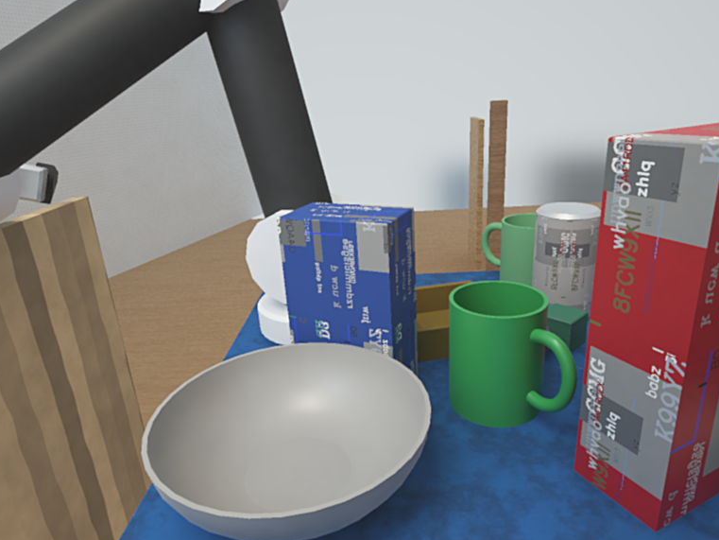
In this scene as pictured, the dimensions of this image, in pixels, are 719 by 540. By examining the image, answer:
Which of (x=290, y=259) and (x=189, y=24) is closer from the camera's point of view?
(x=290, y=259)

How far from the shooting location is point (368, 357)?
1.344 feet

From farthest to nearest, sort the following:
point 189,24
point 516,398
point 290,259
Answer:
point 189,24 → point 290,259 → point 516,398

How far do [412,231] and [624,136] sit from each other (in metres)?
0.184

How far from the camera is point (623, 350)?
0.958 ft

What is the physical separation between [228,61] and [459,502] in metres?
0.424

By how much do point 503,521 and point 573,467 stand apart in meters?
0.074

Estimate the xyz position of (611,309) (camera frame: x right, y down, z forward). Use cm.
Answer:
(14.6, 2.3, 29.4)

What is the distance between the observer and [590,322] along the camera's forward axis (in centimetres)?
30.9

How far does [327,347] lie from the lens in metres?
0.424

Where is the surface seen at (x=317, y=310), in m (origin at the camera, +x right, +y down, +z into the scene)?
(-0.035, 0.034, 0.425)

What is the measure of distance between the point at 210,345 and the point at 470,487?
241.9cm

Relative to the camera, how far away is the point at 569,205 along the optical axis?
0.554 metres

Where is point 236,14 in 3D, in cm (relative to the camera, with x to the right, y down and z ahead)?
(-11.1, -23.1, 46.7)

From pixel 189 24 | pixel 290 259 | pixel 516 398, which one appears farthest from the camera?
pixel 189 24

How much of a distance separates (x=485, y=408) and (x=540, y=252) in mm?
222

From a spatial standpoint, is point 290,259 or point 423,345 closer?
point 290,259

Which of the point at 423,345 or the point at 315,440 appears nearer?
the point at 315,440

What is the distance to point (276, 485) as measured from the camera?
13.66 inches

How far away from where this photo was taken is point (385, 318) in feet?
1.309

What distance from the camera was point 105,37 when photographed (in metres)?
0.422

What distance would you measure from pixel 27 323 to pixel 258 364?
34.8 cm

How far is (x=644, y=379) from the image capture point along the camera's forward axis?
0.928 feet
